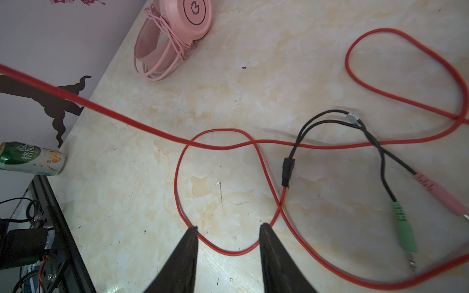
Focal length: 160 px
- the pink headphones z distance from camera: 30.6 cm
